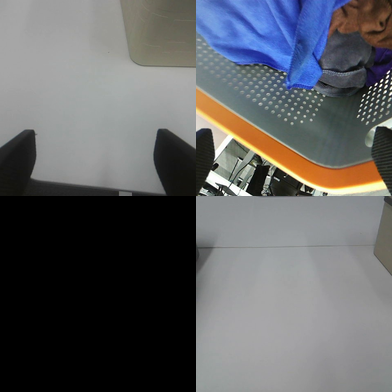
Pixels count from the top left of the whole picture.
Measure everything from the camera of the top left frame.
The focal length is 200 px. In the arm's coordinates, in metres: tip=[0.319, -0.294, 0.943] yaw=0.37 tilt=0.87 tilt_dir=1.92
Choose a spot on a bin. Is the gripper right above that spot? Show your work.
Bin: pixel (172, 36)
Spot straight below the gripper: (87, 180)
Offset right in the picture ≈ 0.147 m
Offset up in the picture ≈ 0.230 m
Picture right, in the arm's axes = (cos(yaw), sin(yaw)) = (cos(0.37), sin(0.37)) = (0.932, 0.362)
Picture up, in the arm's axes = (-sin(yaw), cos(yaw)) = (-0.362, 0.932)
Move = offset right · picture right + offset up · picture up = 0.147 · (0.932, 0.362) + 0.230 · (-0.362, 0.932) = (0.054, 0.268) m
Target = tip + move = (0.319, -0.294) + (0.054, 0.268) = (0.373, -0.026) m
Distance to move = √(0.054² + 0.268²) = 0.273 m
Lined up (within 0.02 m)? 0.273 ≥ 0.02, so no
